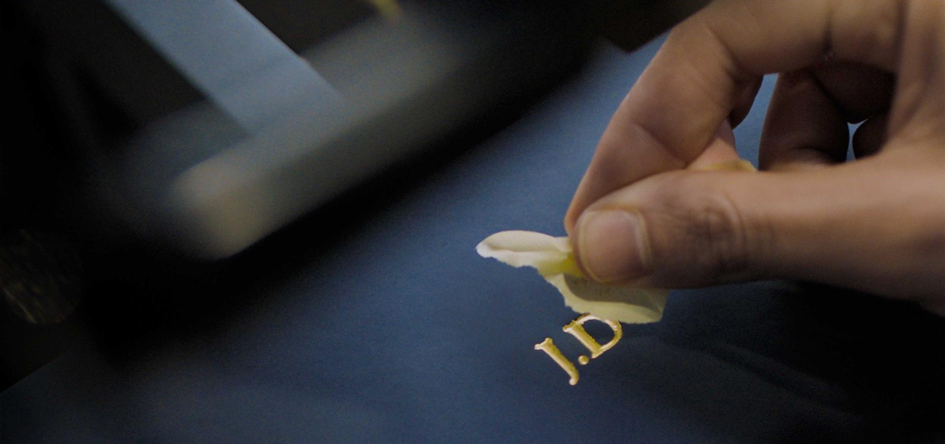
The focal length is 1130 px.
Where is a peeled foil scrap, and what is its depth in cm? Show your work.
Location: (574, 278)
Endpoints: (488, 237), (659, 318)
Apparent size = √((659 - 488)² + (318 - 237)²) = 189 px
Real size ≈ 4.1 cm
Depth = focal length × real size / apparent size = 1130 × 4.1 / 189 = 24.5 cm
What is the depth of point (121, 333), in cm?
26.4
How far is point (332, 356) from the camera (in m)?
0.255
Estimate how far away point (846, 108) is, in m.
0.279
